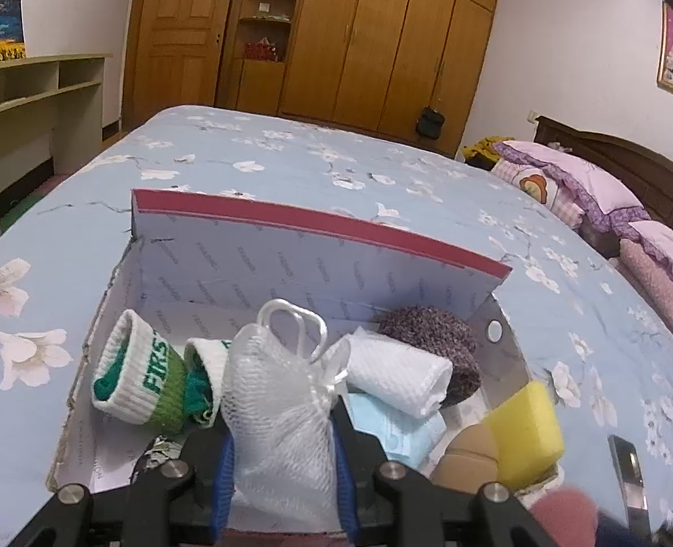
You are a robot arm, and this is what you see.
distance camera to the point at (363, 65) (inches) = 95.6
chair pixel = No chair in this image
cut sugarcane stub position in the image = No cut sugarcane stub in view
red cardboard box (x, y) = (322, 223)
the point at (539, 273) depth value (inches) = 23.6
